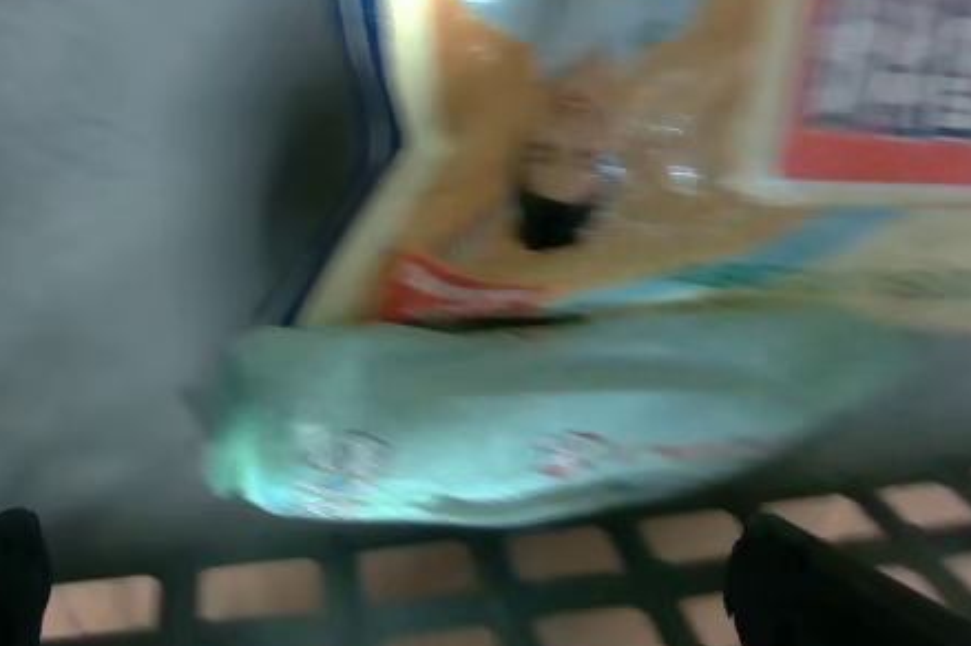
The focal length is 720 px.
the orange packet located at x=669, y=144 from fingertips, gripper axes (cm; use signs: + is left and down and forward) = [-4.2, -4.7, +3.1]
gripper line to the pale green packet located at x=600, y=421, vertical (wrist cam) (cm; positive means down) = -0.2
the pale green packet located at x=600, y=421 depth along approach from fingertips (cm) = 2.7
